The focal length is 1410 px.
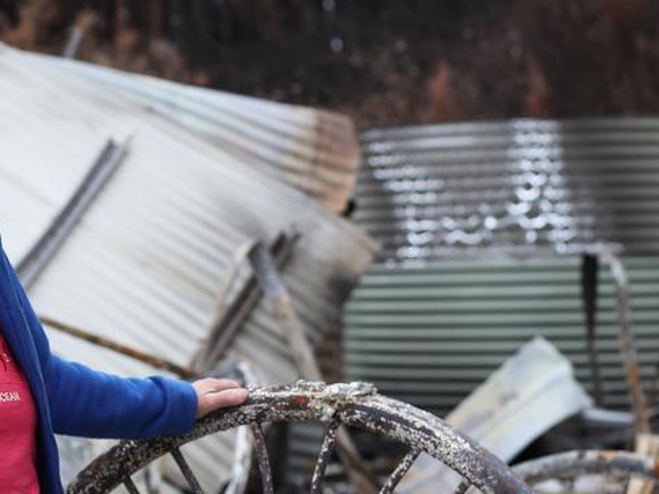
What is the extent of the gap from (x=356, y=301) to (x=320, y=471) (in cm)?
578

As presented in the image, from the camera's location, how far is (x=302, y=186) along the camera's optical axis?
695cm

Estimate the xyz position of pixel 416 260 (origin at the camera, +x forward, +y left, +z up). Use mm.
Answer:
(7792, -470, -76)

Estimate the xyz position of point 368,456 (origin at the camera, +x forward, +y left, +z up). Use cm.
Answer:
(765, -21, -113)

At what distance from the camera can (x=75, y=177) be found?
19.9 ft

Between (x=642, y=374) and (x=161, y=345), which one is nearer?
(x=161, y=345)

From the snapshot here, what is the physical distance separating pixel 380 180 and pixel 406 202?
0.68 ft

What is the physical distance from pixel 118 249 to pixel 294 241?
91 cm

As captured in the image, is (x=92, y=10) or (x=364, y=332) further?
(x=92, y=10)

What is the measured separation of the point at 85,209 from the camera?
5966mm

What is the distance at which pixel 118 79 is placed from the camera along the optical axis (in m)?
7.06

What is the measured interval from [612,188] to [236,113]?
2.11 m

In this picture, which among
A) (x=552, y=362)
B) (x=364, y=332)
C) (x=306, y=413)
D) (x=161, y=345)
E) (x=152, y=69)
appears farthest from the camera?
(x=152, y=69)

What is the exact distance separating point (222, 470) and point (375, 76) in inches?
461

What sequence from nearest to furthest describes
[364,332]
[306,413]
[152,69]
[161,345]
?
[306,413] < [161,345] < [364,332] < [152,69]

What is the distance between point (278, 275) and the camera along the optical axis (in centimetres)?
603

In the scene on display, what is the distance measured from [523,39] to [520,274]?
7.91 m

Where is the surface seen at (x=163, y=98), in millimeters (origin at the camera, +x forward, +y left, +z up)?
(7016, 827, 740)

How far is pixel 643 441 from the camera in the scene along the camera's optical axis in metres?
4.74

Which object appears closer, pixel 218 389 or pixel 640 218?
pixel 218 389

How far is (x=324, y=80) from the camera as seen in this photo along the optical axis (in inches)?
674

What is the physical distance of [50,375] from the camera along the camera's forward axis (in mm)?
2159

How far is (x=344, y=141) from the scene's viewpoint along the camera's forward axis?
7.14 meters
